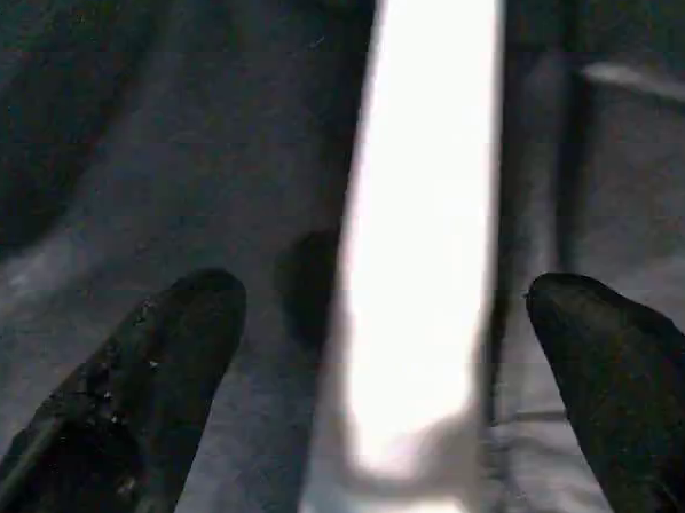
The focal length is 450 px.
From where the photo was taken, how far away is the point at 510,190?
142 millimetres

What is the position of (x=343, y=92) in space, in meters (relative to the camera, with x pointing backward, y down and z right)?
(-0.150, -0.055, 0.000)

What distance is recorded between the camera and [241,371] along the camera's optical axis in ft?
0.424

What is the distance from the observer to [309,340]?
0.131 m

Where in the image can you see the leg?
[422, 229]

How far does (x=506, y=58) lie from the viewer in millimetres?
154

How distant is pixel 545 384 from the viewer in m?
0.128

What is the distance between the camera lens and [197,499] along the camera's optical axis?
121 millimetres

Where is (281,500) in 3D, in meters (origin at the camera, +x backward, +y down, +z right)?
(-0.121, 0.067, -0.017)

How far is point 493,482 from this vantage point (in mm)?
122

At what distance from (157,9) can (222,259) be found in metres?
0.094

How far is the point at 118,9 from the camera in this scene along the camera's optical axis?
0.156m
